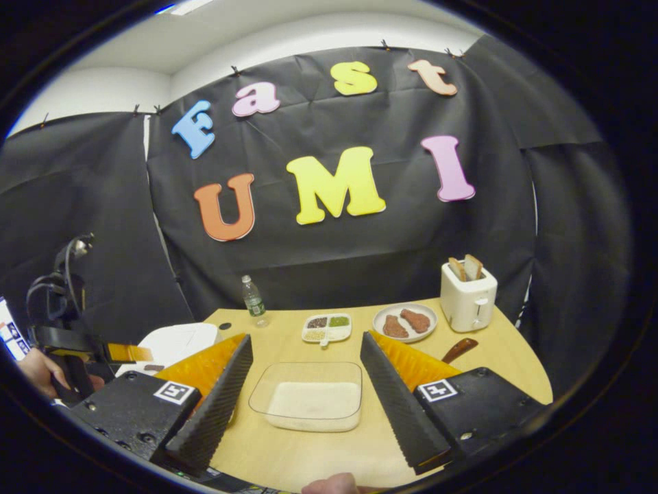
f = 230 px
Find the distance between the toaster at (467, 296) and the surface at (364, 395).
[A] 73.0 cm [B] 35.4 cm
B
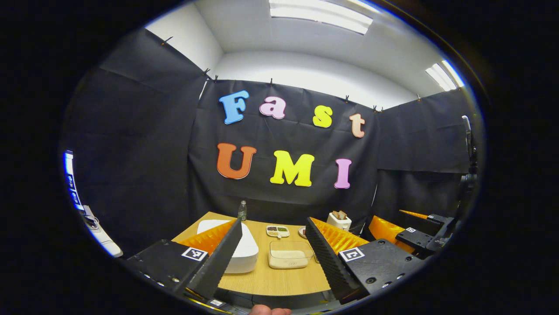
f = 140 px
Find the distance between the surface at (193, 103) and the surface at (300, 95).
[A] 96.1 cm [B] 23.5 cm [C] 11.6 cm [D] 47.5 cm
A
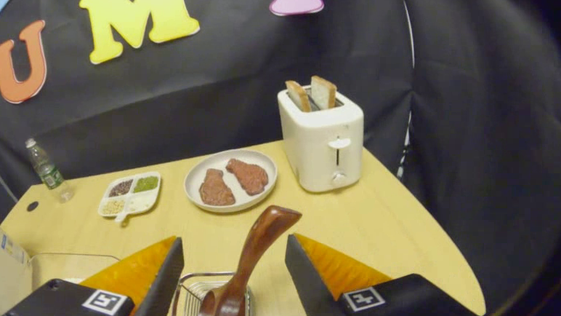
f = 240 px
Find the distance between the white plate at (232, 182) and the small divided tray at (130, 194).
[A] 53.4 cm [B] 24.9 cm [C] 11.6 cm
B
